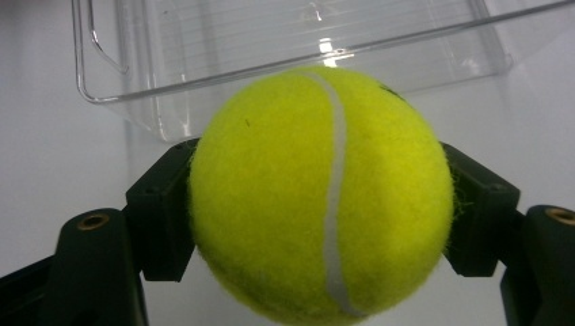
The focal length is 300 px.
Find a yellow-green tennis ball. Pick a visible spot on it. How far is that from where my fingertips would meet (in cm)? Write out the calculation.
Where the fingertips would meet: pixel (310, 180), depth ≈ 11.2 cm
Yellow-green tennis ball: pixel (322, 190), depth ≈ 6.0 cm
Ahead = object depth - fingertip depth = 6.0 - 11.2 = -5.2 cm
Right of the fingertips ≈ -0.2 cm
Down from the fingertips ≈ -0.1 cm
Distance = √(ahead² + right² + down²) = √((-5.2)² + (-0.2)² + (-0.1)²) = 5.2 cm
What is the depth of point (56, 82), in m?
0.220
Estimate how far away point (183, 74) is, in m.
0.218
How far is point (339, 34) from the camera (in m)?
0.222
